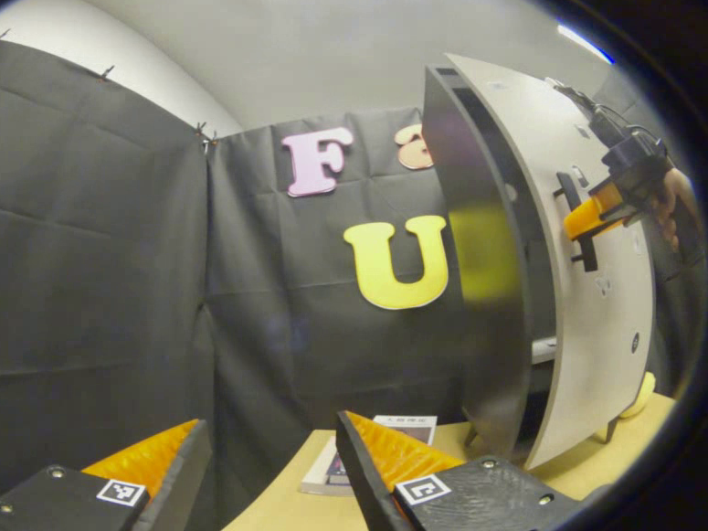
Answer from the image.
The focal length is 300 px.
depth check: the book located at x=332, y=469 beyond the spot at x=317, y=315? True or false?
false
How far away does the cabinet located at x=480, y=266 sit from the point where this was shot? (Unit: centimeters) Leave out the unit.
58.3
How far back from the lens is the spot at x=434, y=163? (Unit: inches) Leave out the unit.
31.3
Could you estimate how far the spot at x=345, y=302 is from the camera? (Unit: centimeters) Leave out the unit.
99.3
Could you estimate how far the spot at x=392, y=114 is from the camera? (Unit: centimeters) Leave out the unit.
121.0
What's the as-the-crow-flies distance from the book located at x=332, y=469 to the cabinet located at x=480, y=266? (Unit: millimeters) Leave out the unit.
570
